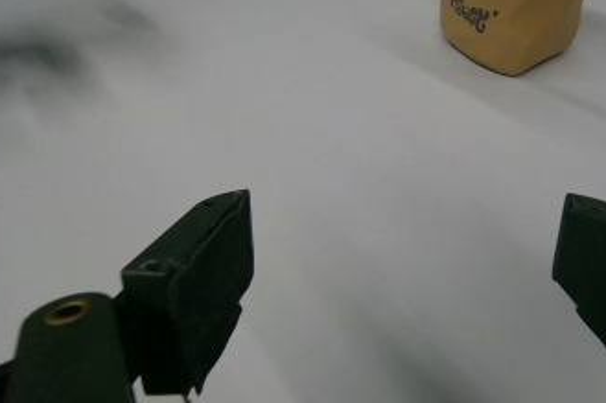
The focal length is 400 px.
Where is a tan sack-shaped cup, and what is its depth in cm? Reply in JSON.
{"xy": [509, 0], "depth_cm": 20.6}
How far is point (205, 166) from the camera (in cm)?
22.2
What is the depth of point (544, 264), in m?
0.161
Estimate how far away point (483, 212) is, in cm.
18.0
